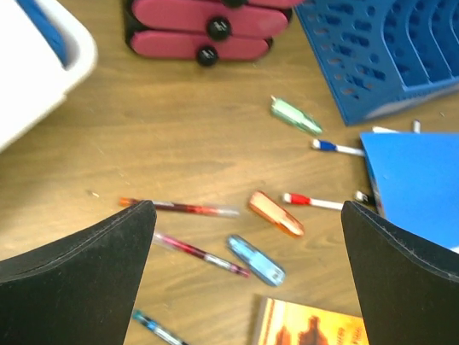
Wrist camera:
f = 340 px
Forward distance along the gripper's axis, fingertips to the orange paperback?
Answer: 1.9cm
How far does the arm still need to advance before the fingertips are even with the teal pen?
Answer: 2.0cm
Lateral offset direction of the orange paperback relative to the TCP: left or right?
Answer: right
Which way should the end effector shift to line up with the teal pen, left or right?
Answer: left
